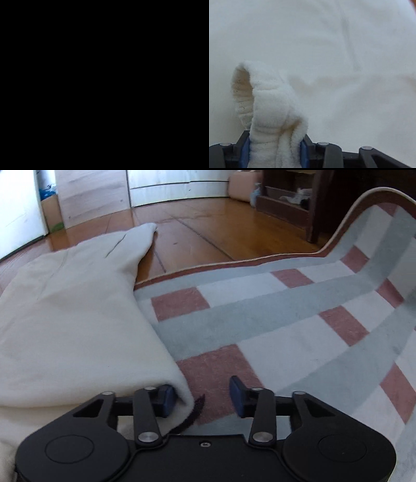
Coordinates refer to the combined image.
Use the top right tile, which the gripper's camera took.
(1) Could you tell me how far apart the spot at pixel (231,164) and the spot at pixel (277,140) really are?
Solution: about 4.2 cm
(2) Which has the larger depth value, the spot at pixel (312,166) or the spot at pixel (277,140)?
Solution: the spot at pixel (277,140)
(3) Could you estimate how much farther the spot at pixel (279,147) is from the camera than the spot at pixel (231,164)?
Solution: about 3.7 cm
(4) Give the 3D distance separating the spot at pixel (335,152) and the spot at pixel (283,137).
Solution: about 4.2 cm
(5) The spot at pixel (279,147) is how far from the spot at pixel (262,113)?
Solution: about 2.6 cm
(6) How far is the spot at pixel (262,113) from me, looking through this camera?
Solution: about 11.9 cm
